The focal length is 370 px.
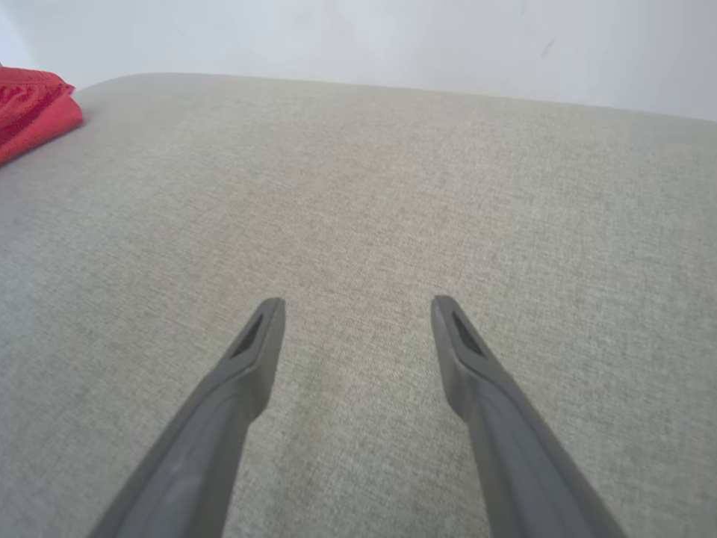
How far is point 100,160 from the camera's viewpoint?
28.6 centimetres

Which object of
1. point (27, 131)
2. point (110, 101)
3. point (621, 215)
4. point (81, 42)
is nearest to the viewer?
point (621, 215)

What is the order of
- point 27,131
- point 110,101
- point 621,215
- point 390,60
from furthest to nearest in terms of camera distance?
point 390,60, point 110,101, point 27,131, point 621,215

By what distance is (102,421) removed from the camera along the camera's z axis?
140mm

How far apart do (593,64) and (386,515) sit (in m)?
0.485

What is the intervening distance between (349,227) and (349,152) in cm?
7.7

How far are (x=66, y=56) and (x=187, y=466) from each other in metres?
1.068

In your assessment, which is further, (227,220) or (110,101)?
(110,101)

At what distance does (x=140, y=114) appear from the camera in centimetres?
34.1

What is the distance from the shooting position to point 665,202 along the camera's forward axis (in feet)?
0.576

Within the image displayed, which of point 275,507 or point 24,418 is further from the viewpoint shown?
point 24,418

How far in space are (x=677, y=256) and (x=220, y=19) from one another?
66.6cm

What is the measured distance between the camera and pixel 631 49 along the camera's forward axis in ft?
1.230

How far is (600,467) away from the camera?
3.95 inches

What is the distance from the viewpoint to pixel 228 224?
0.205 m

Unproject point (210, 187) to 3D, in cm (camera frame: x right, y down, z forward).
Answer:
(-9.1, -5.0, 23.3)

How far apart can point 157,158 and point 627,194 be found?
0.296 m

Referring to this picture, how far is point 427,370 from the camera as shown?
0.130 metres

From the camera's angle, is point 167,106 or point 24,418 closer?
point 24,418

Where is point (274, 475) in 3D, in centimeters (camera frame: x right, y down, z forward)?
(-2.7, 6.7, 11.5)

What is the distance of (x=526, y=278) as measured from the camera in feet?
0.496

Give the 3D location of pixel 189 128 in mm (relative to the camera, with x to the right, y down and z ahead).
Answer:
(-133, -110, 301)

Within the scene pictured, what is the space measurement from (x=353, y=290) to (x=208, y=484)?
0.345 ft
